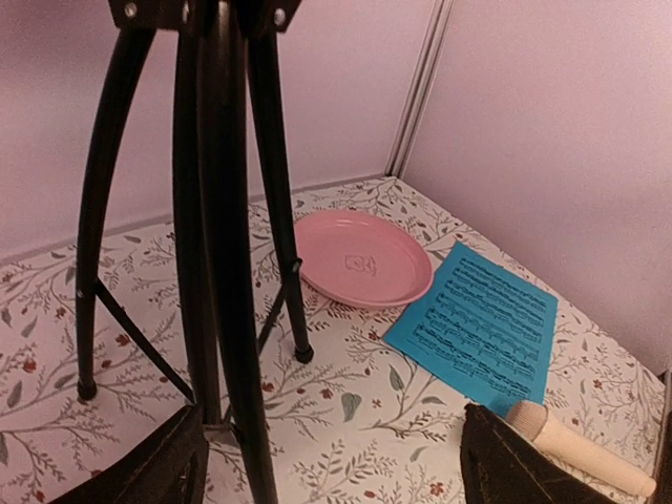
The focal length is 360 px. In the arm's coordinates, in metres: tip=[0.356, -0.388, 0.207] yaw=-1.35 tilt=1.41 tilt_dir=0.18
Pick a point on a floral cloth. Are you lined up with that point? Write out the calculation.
Floral cloth: at (364, 425)
Spot straight below the gripper: below the picture
Gap right in the picture ~ 0.076 m
Gap up in the picture ~ 0.105 m
Picture right, in the arm's axes = (cos(yaw), sin(yaw)) = (cos(-1.35), sin(-1.35)) = (0.219, -0.976)
Picture up, in the arm's axes = (-sin(yaw), cos(yaw)) = (0.976, 0.219)
Move = gap right * picture right + gap up * picture up = 0.076 * (0.219, -0.976) + 0.105 * (0.976, 0.219) = (0.119, -0.051) m
Target = tip + move = (0.356, -0.388) + (0.119, -0.051) = (0.475, -0.439) m
Distance to move = sqrt(0.119**2 + (-0.051)**2) = 0.129 m
Lined up (within 0.02 m)? 0.129 >= 0.02, so no
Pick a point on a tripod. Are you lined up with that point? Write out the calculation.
Tripod: at (223, 34)
Spot straight below the gripper: below the picture
Gap right in the picture ~ -0.048 m
Gap up in the picture ~ 0.041 m
Picture right, in the arm's axes = (cos(yaw), sin(yaw)) = (cos(-1.35), sin(-1.35)) = (0.219, -0.976)
Picture up, in the arm's axes = (-sin(yaw), cos(yaw)) = (0.976, 0.219)
Move = gap right * picture right + gap up * picture up = -0.048 * (0.219, -0.976) + 0.041 * (0.976, 0.219) = (0.030, 0.056) m
Target = tip + move = (0.356, -0.388) + (0.030, 0.056) = (0.386, -0.332) m
Distance to move = sqrt(0.030**2 + 0.056**2) = 0.064 m
Lined up (within 0.02 m)? 0.064 >= 0.02, so no
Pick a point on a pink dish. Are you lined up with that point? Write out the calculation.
Pink dish: at (362, 261)
Spot straight below the gripper: below the picture
Gap right in the picture ~ 0.084 m
Gap up in the picture ~ 0.343 m
Picture right, in the arm's axes = (cos(yaw), sin(yaw)) = (cos(-1.35), sin(-1.35)) = (0.219, -0.976)
Picture up, in the arm's axes = (-sin(yaw), cos(yaw)) = (0.976, 0.219)
Move = gap right * picture right + gap up * picture up = 0.084 * (0.219, -0.976) + 0.343 * (0.976, 0.219) = (0.353, -0.007) m
Target = tip + move = (0.356, -0.388) + (0.353, -0.007) = (0.709, -0.395) m
Distance to move = sqrt(0.353**2 + (-0.007)**2) = 0.353 m
Lined up (within 0.02 m)? 0.353 >= 0.02, so no
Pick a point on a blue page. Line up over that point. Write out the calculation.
Blue page: at (479, 331)
Spot straight below the gripper: below the picture
Gap right in the picture ~ 0.240 m
Gap up in the picture ~ 0.245 m
Picture right, in the arm's axes = (cos(yaw), sin(yaw)) = (cos(-1.35), sin(-1.35)) = (0.219, -0.976)
Picture up, in the arm's axes = (-sin(yaw), cos(yaw)) = (0.976, 0.219)
Move = gap right * picture right + gap up * picture up = 0.240 * (0.219, -0.976) + 0.245 * (0.976, 0.219) = (0.292, -0.181) m
Target = tip + move = (0.356, -0.388) + (0.292, -0.181) = (0.648, -0.569) m
Distance to move = sqrt(0.292**2 + (-0.181)**2) = 0.344 m
Lined up already (within 0.02 m)? 0.344 >= 0.02, so no
